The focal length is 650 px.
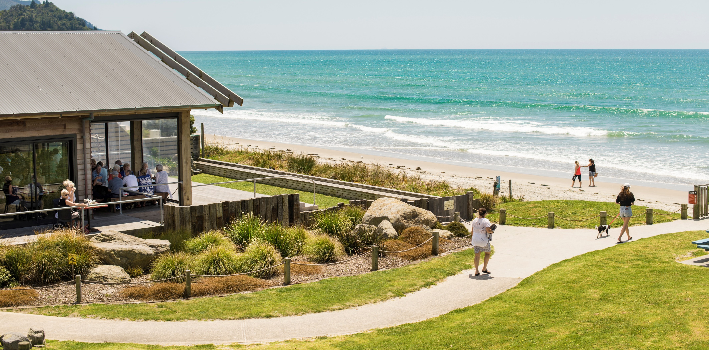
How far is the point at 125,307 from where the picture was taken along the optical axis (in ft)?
37.2

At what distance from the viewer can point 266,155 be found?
29.5 m

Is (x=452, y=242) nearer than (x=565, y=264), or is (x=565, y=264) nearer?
(x=565, y=264)

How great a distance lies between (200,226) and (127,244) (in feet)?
8.02

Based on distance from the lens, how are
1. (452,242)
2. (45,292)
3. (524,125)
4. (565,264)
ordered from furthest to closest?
(524,125), (452,242), (565,264), (45,292)

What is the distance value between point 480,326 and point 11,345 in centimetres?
667

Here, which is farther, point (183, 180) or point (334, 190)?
point (334, 190)

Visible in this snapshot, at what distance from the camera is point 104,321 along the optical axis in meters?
10.6

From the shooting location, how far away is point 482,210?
531 inches

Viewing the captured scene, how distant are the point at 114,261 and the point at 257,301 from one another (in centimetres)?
346

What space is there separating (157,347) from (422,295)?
5.15 meters

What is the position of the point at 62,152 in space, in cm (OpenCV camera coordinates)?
(-694, -53, 1537)

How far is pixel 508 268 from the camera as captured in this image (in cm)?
1434

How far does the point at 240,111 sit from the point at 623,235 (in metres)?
58.7

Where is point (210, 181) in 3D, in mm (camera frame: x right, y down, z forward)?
(-5070, 241, 22734)

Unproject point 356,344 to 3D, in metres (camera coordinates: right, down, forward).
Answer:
(0.03, 2.55, 9.71)

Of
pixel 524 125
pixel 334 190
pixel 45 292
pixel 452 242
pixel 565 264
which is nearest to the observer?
pixel 45 292

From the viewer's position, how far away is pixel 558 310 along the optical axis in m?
10.8

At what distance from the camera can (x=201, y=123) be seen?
93.4 feet

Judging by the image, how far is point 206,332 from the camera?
1021cm

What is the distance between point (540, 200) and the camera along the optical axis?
22703 millimetres

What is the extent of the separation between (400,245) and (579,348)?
7.13m

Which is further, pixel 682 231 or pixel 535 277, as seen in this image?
pixel 682 231
